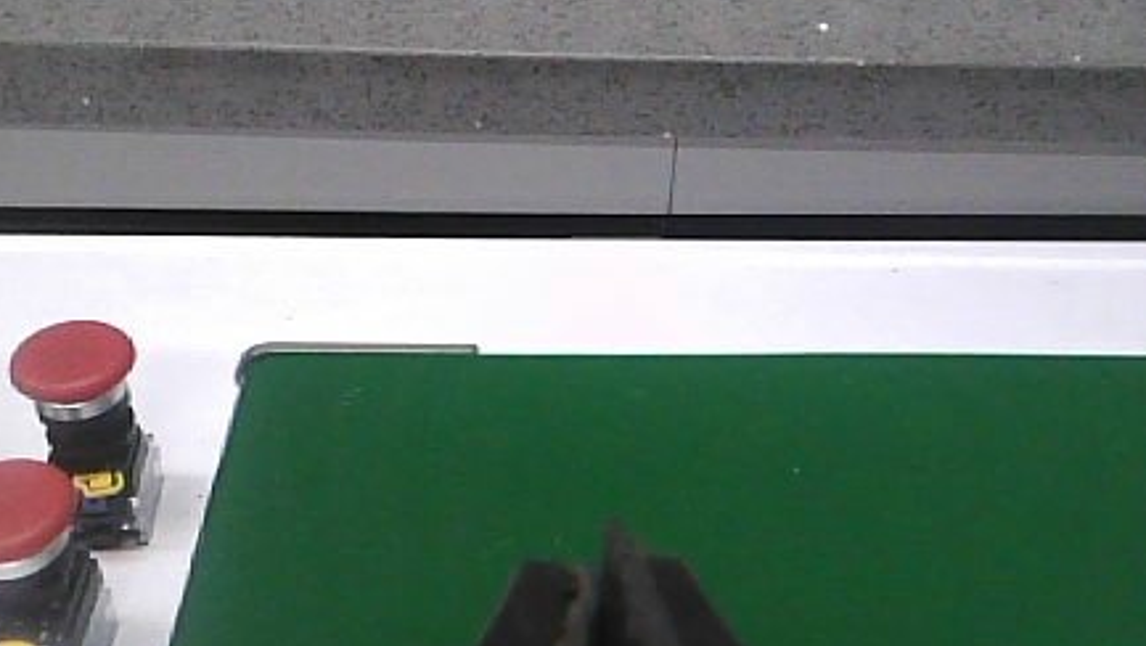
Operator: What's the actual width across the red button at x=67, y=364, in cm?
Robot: 3.7 centimetres
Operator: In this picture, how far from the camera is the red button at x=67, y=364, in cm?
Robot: 41.7 centimetres
